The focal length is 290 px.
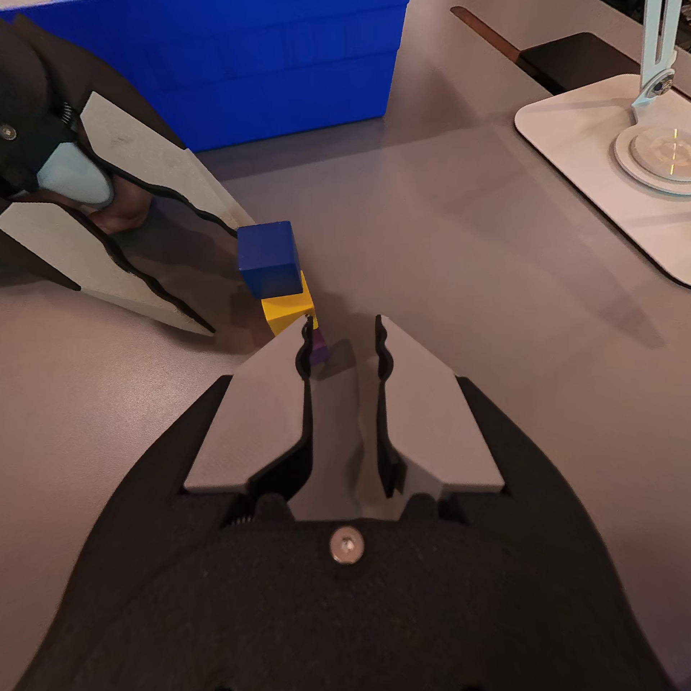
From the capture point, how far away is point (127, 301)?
0.496 ft

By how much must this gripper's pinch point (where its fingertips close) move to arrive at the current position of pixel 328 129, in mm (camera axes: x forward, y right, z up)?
(126, -16, 193)

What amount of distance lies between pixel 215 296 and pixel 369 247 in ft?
0.397

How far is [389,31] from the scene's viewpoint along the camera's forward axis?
8.68 inches

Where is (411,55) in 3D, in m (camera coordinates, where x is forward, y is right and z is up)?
(0.323, 0.074, 0.323)

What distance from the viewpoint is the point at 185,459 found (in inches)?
2.67

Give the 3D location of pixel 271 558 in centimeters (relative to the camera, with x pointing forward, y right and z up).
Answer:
(4.8, -1.2, -3.5)

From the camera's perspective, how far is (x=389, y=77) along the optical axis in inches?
9.87

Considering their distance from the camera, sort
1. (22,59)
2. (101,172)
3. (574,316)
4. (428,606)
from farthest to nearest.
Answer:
(574,316) > (101,172) > (22,59) > (428,606)

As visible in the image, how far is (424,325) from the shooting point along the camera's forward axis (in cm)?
19.9

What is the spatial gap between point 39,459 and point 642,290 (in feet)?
1.332

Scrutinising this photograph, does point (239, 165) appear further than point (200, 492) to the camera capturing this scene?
Yes

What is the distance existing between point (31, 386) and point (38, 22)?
215 millimetres

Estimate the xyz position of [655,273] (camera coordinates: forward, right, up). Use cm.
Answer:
(21.1, 22.6, 5.3)

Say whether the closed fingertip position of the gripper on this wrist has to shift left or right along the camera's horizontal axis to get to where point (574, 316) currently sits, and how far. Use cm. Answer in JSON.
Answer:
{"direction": "right", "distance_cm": 15.8}

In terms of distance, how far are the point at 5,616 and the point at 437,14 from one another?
25.25 inches

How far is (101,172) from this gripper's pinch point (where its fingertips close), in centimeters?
15.8

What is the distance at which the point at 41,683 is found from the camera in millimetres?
39

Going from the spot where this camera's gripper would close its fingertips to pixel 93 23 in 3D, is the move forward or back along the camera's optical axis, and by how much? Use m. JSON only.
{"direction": "forward", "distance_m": 0.020}

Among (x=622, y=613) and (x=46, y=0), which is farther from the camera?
(x=46, y=0)

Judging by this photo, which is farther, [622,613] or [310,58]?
[310,58]

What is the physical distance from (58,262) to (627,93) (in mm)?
486

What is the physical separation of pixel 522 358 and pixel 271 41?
281 mm

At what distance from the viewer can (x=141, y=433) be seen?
175 millimetres

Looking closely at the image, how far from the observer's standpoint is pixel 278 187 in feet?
0.820

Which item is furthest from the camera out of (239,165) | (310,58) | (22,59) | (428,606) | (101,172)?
(239,165)

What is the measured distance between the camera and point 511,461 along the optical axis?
0.224 ft
